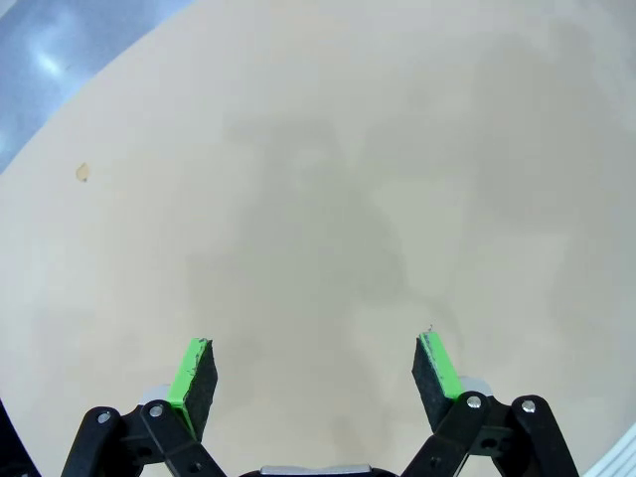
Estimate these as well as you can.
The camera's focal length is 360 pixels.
Where in the image do you see the bare tan tabletop, and how far from the camera (in cm)? -> x=318, y=179, 27 centimeters
